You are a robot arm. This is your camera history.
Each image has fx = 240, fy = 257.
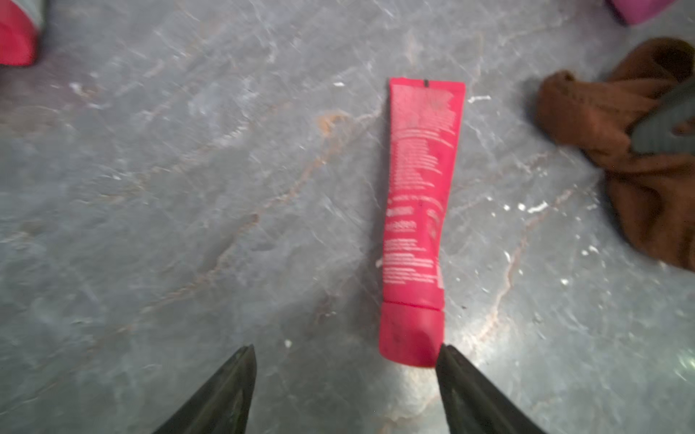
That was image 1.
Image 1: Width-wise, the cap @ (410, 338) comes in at 3 centimeters.
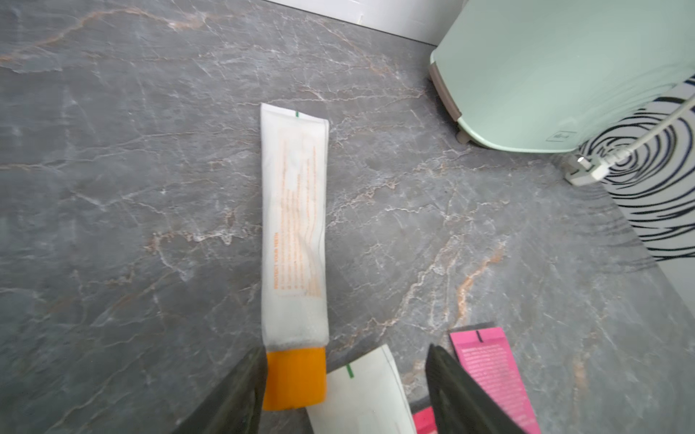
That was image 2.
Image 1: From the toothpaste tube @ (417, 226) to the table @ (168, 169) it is 14 centimeters.
